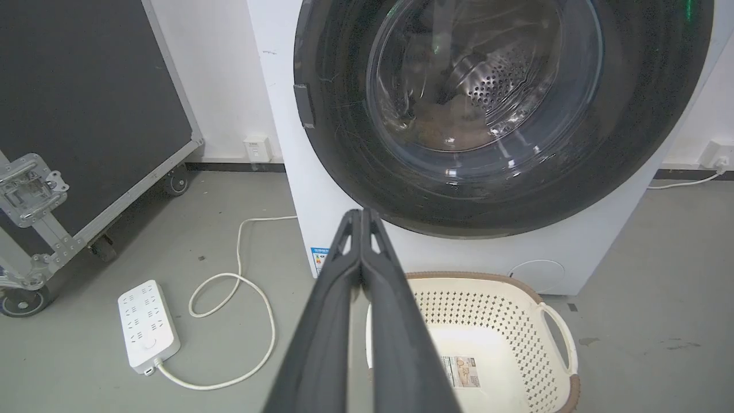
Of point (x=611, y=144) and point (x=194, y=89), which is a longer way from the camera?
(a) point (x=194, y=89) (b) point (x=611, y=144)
a
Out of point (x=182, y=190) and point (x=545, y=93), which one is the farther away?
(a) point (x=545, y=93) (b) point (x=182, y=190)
b
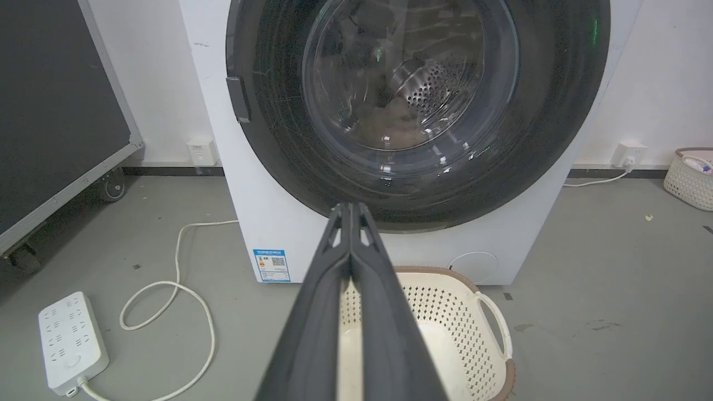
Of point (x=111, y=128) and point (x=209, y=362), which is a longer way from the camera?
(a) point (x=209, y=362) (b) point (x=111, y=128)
b
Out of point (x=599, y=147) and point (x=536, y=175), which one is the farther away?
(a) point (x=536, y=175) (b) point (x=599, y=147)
b
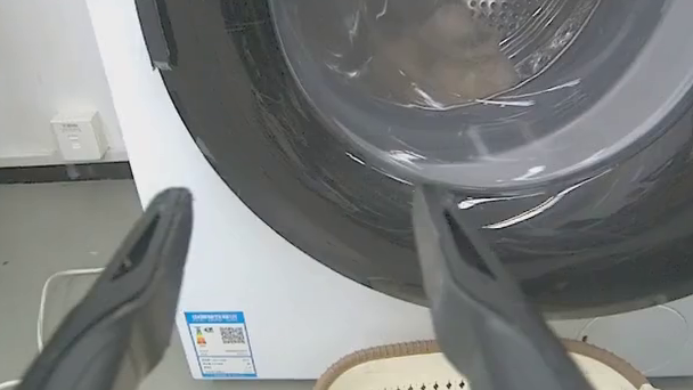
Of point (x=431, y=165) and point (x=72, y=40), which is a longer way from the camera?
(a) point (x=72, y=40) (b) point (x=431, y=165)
a
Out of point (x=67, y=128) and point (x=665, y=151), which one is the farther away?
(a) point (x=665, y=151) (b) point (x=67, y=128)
b
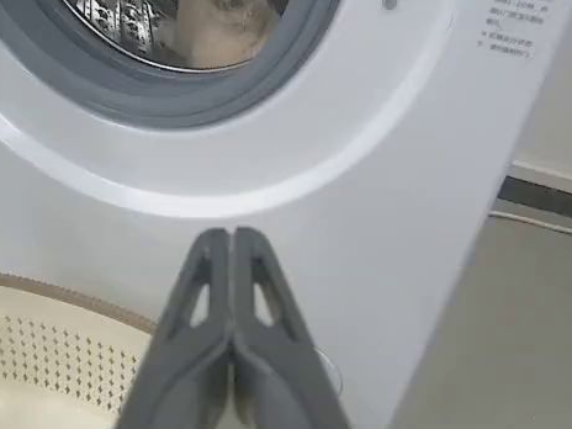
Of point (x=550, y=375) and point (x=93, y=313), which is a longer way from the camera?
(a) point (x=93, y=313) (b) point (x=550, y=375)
b
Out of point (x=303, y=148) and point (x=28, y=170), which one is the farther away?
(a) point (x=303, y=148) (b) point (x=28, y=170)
b
